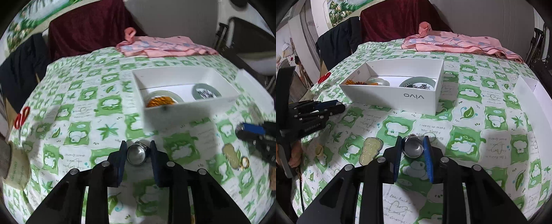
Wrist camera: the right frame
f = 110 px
The camera is separated from pixel 442,64 by 0.160 m.
In camera coordinates, pixel 465,62 has a depth of 0.243 m.
The 3D distance between the pale gourd-shaped pendant seen at 369,150 and pixel 433,160 comes to 0.090 m.
The pink garment seen at 457,42 is at a depth of 0.322 m.
